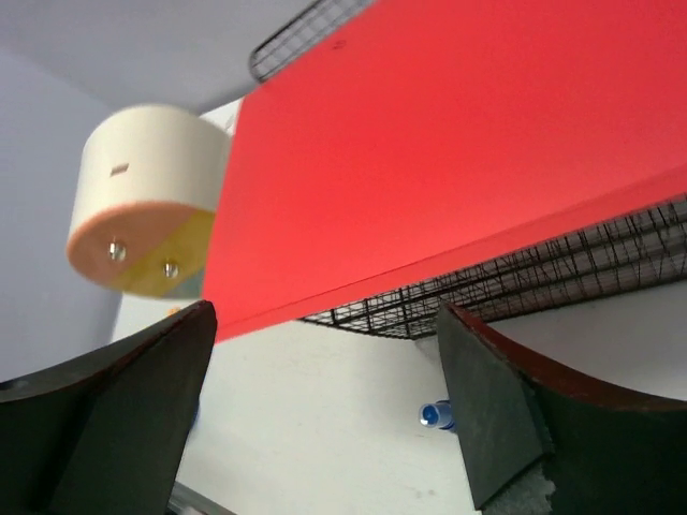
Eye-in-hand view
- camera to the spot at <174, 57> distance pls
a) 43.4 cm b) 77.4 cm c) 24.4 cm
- b
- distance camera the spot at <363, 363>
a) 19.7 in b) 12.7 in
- a
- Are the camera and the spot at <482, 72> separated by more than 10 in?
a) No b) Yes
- a
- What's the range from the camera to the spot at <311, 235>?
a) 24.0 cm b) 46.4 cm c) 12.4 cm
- a
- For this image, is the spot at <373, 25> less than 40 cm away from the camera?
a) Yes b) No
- a
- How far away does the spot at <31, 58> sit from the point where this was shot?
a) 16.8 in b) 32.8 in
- b
